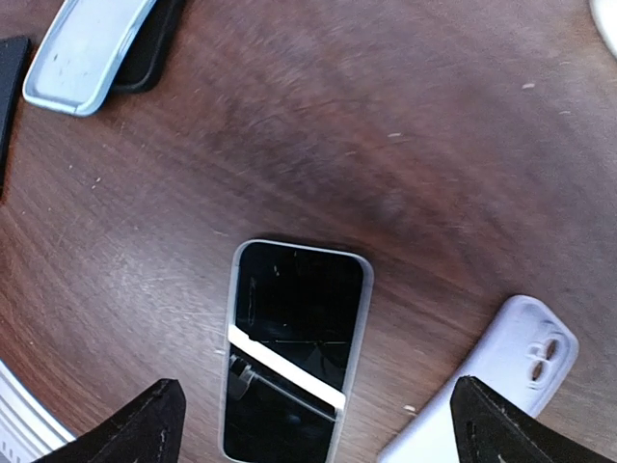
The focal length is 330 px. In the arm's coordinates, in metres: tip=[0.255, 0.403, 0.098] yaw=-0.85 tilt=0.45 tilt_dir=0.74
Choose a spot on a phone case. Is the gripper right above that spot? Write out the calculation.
Phone case: at (525, 352)
Spot straight below the gripper: (319, 333)
Error right in the image ≈ 0.137 m
Error up in the image ≈ -0.027 m
Image right, in the arm's axes = (cos(yaw), sin(yaw)) = (cos(-0.85), sin(-0.85)) = (0.660, -0.751)
Image up, in the arm's axes = (-sin(yaw), cos(yaw)) = (0.751, 0.660)
Move = error right × image right + error up × image up = 0.137 × (0.660, -0.751) + (-0.027) × (0.751, 0.660) = (0.070, -0.121) m
Goal = tip + move = (0.255, 0.403) + (0.070, -0.121) = (0.325, 0.282) m
Length of the move = √(0.070² + (-0.121)²) = 0.140 m
Lined up (within 0.02 m)? 0.140 ≥ 0.02, so no
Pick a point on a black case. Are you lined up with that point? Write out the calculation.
Black case: at (140, 72)
Spot straight below the gripper: (319, 333)
Error right in the image ≈ -0.109 m
Error up in the image ≈ 0.158 m
Image right, in the arm's axes = (cos(yaw), sin(yaw)) = (cos(-0.85), sin(-0.85)) = (0.660, -0.751)
Image up, in the arm's axes = (-sin(yaw), cos(yaw)) = (0.751, 0.660)
Move = error right × image right + error up × image up = -0.109 × (0.660, -0.751) + 0.158 × (0.751, 0.660) = (0.047, 0.186) m
Goal = tip + move = (0.255, 0.403) + (0.047, 0.186) = (0.302, 0.589) m
Length of the move = √(0.047² + 0.186²) = 0.192 m
Lined up (within 0.02 m)? 0.192 ≥ 0.02, so no
